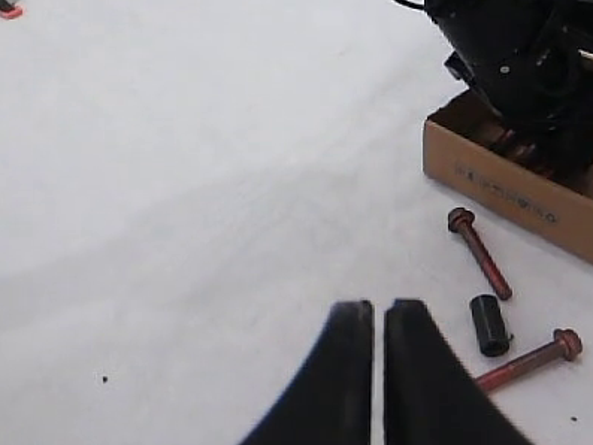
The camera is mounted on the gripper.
### depth from camera for the surface at 314,105
A rough figure will do. Tell me briefly.
The depth is 605 millimetres.

### From this vantage point, how far off is the surface at 535,2? A rough figure will do. Tell me briefly.
It's 399 millimetres away.

### Which is nearer in depth, the surface at 529,384 or the surface at 29,217? Tell me briefly.
Going with the surface at 529,384.

### Which object, the surface at 460,426 or the surface at 415,232, has more distance to the camera? Tell me briefly.
It would be the surface at 415,232.

